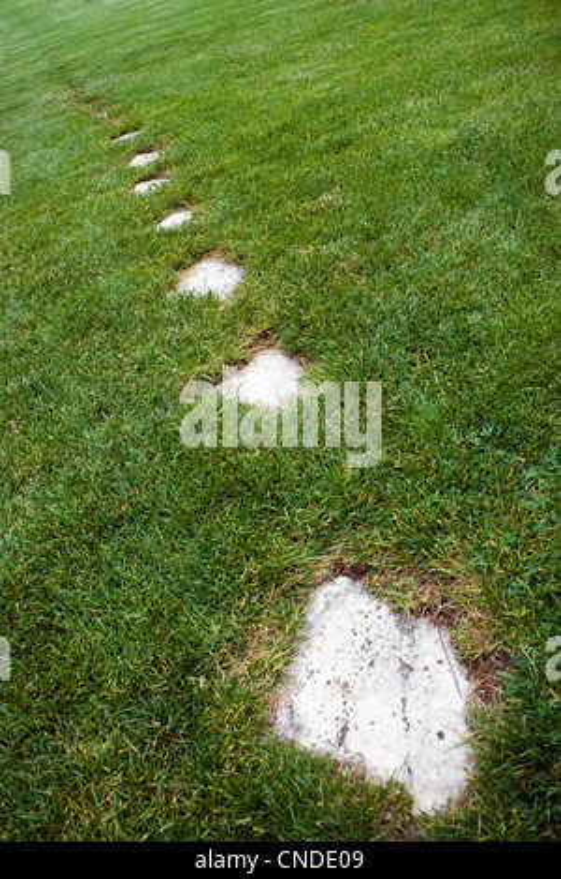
Prompt: How far into the scene is the white stepping stone at [378, 694], counting from the camera? [millimeters] Tell me briefly.
Response: The white stepping stone at [378, 694] sits about 919 mm away.

Prompt: How far into the scene is the point at [53, 619], counting from the camera? [millimeters] Tell me briefly.
Response: Depth: 1090 mm.

Prompt: Check if the point at [201, 539] is closer to camera than the point at [449, 603].
Response: No

Prompt: How far does the white stepping stone at [378, 694] sit from the point at [290, 653]? [millimeters] Tell me briefly.
Response: approx 157 mm

Prompt: Compute the depth of the point at [290, 653] in camera coordinates. [millimeters] Tell me briefly.
Response: I'd estimate 986 mm.

